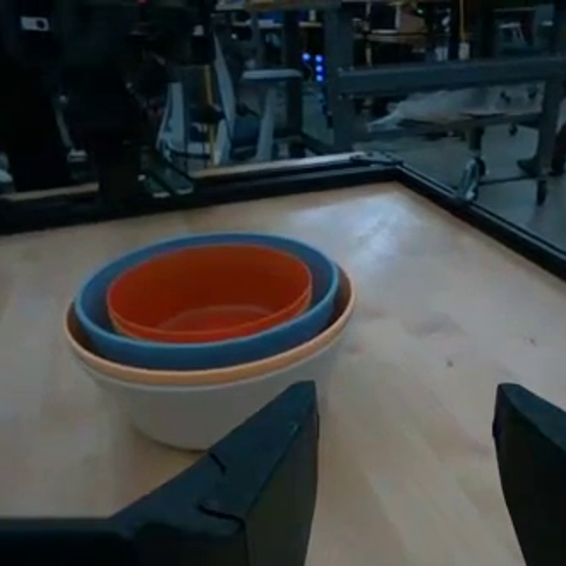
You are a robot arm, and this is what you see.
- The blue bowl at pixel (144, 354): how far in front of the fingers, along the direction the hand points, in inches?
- approximately 5.9 in
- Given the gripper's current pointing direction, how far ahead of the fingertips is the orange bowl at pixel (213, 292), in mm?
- approximately 264 mm
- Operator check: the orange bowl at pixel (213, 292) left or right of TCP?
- left
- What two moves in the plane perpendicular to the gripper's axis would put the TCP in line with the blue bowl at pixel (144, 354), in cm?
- left by 10.9 cm, down by 5.9 cm
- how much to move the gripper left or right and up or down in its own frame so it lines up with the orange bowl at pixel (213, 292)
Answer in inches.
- left by 4.0 in, down by 2.6 in
